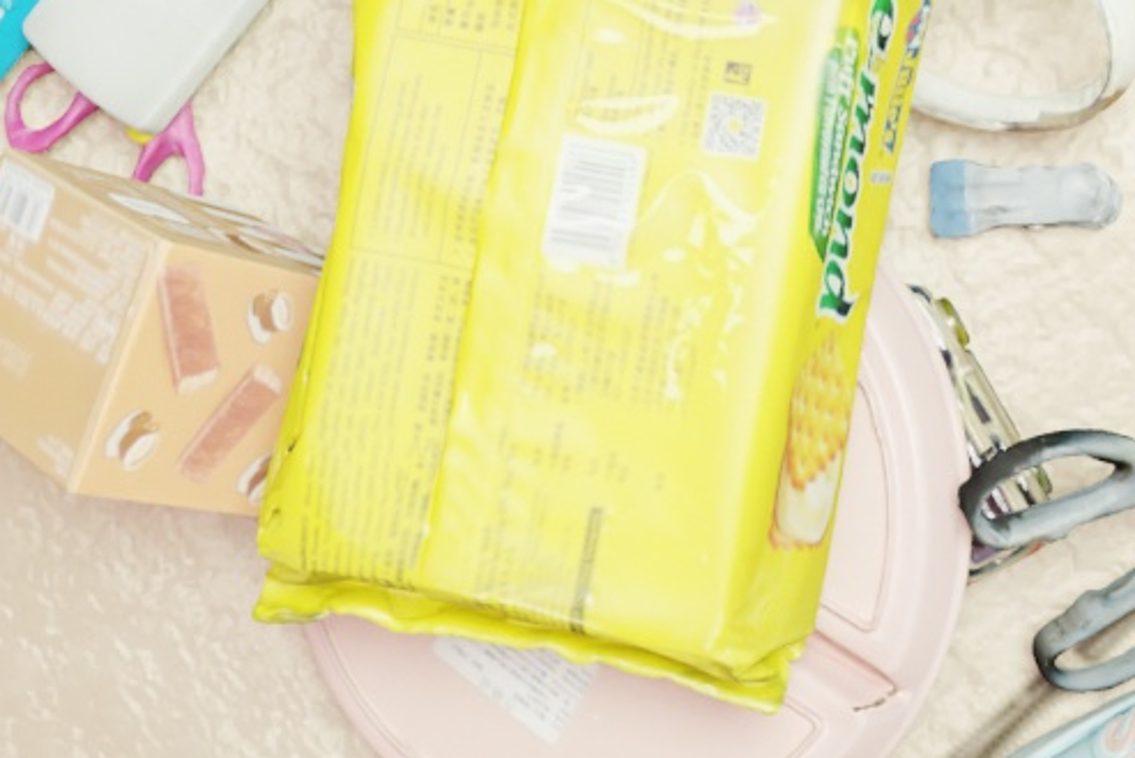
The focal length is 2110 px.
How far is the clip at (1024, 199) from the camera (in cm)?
62.7
